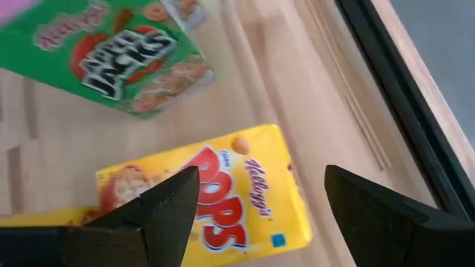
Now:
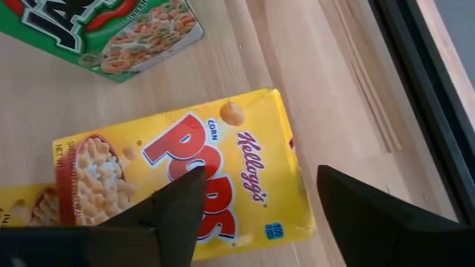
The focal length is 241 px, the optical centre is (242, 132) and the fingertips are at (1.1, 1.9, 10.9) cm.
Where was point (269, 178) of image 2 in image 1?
[273, 196]
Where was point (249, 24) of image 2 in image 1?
[253, 64]
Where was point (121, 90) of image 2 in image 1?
[147, 126]
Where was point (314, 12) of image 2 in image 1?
[309, 54]
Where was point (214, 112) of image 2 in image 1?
[226, 144]
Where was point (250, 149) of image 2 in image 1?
[256, 173]
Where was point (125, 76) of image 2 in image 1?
[151, 114]
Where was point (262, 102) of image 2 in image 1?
[264, 135]
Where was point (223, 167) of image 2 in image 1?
[235, 188]
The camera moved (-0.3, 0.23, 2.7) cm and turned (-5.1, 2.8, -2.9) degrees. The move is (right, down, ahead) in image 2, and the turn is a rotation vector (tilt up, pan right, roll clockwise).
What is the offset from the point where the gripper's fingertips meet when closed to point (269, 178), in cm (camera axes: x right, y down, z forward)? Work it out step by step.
In image 1: (273, 196)
Lens distortion: small
Corrected for the turn = (273, 196) rotated by (5.1, -2.8, 2.9) degrees = (258, 174)
Disparity in x = 258 - 269 = -11 px
Pixels from centre = 258 - 242 = 16 px
Depth = (focal length * move right - pixels from centre * move ahead) / disparity = (241 * (-0.3) - 16 * 2.7) / (-11) = (-72.3 - 43.2) / (-11) = -115.5 / (-11) = 10.5 cm
Right of the camera = (x - centre x) * depth / focal length = (269 - 242) * 10.5 / 241 = 1.2 cm
Down from the camera = (y - centre y) * depth / focal length = (178 - 132) * 10.5 / 241 = 2.0 cm
From the fingertips = (right, down, depth) - fingertips = (1.2, 2.0, 10.5) - (1.1, 1.9, 10.9) = (0.1, 0.1, -0.4) cm
If I closed now, would that point be between the fingertips? yes
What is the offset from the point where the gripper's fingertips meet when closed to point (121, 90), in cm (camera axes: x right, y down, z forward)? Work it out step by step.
In image 1: (147, 126)
Lens distortion: small, but the point shifts too little to triangulate reliably
Estimated depth: about 16.7 cm
Right of the camera = (x - centre x) * depth / focal length = (121 - 242) * 16.7 / 241 = -8.4 cm
Down from the camera = (y - centre y) * depth / focal length = (90 - 132) * 16.7 / 241 = -2.9 cm
From the fingertips = (right, down, depth) - fingertips = (-8.4, -2.9, 16.7) - (1.1, 1.9, 10.9) = (-9.5, -4.8, 5.8) cm
If I closed now, would that point be between the fingertips? no
